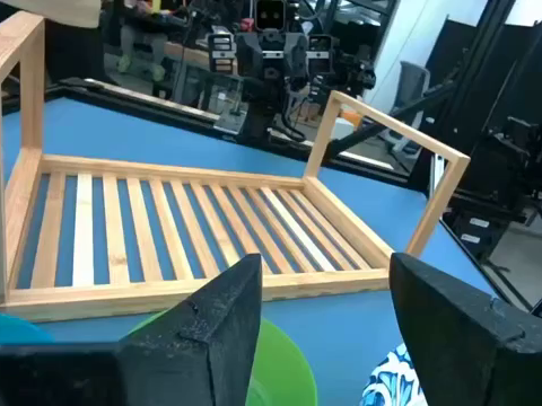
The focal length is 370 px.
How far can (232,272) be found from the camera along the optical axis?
8.9cm

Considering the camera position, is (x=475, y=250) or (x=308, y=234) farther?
(x=475, y=250)

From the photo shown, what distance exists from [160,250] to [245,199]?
17.0 centimetres

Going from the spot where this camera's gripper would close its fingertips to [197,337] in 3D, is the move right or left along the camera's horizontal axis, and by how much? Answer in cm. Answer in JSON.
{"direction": "left", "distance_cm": 2.9}

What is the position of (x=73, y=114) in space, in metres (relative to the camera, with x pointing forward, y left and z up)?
(0.620, 0.323, 0.146)

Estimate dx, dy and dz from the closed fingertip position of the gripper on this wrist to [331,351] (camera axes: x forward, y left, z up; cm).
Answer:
(19.9, -3.5, -10.7)

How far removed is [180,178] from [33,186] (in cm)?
17.5

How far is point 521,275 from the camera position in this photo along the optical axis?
7.677 ft

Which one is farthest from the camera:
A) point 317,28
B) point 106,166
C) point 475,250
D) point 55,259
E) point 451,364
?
point 475,250

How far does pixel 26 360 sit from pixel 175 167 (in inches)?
18.67

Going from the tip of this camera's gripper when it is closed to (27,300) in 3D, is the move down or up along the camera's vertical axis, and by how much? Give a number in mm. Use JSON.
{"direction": "down", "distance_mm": 45}

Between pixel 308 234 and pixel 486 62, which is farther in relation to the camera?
pixel 486 62

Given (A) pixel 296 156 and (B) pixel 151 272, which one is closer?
(B) pixel 151 272

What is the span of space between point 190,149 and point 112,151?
5.10 inches

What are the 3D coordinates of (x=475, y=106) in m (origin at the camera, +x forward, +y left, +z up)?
(0.740, -0.430, 0.203)

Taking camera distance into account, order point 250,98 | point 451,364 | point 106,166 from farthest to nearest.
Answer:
point 250,98, point 106,166, point 451,364

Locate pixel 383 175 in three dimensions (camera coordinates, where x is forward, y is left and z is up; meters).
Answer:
(0.784, -0.245, 0.060)

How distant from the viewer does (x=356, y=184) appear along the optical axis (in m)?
0.706

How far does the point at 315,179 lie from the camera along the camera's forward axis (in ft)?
1.926

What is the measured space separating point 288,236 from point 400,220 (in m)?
0.262

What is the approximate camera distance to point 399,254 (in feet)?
0.338

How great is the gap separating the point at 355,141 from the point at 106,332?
1.955 ft

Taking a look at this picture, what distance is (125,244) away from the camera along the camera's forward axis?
349 mm

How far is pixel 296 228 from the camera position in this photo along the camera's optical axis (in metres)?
0.462

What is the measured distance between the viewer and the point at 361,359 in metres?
0.308

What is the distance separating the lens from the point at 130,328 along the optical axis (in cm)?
27.5

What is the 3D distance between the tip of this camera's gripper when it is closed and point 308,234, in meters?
0.369
